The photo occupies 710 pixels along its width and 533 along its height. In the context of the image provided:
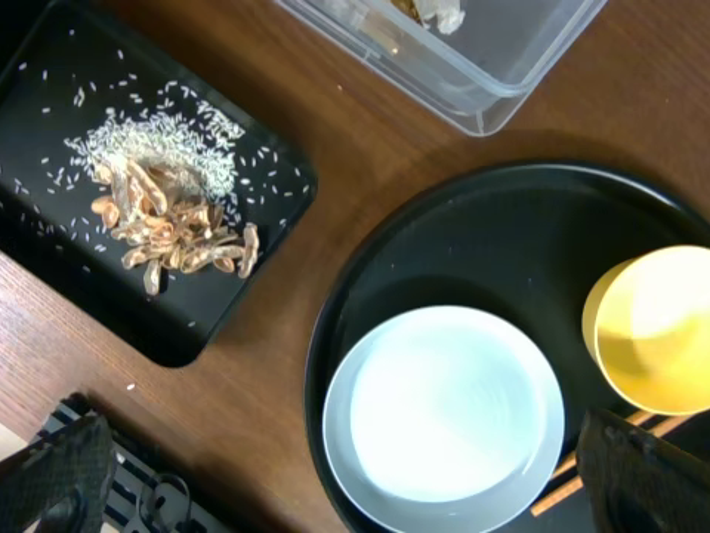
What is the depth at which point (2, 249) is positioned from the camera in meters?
0.36

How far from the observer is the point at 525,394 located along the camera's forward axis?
38.4 cm

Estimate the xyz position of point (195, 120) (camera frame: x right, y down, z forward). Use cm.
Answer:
(-12.4, -11.4, 37.4)

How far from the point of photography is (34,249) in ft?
1.25

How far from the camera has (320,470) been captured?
377mm

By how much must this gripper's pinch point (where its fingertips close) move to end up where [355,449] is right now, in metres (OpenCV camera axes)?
(0.002, 0.115, 0.295)

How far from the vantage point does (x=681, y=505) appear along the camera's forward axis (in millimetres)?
67

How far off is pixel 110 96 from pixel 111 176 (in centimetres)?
6.3

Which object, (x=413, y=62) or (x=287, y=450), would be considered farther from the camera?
(x=287, y=450)

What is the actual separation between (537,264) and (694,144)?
15.6cm

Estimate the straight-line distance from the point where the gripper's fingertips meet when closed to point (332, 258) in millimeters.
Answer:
294

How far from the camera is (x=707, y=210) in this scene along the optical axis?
38.2cm

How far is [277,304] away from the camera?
388 millimetres

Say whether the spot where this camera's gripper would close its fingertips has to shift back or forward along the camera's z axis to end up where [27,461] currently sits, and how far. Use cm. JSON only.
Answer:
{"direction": "back", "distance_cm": 2.3}

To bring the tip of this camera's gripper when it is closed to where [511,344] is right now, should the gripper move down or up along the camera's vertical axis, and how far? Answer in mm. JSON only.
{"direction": "down", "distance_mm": 26}

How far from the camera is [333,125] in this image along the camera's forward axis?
0.38m

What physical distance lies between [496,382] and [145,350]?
27.6 cm

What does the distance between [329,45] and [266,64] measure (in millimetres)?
51

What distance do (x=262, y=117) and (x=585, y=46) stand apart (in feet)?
0.85

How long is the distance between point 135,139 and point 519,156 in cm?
30.3

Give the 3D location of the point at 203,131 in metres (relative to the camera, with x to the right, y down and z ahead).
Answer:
(-0.119, -0.106, 0.375)

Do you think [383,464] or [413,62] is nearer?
[413,62]

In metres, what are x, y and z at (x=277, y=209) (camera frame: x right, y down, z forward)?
(-0.062, -0.045, 0.381)

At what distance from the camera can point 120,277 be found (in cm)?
38.5
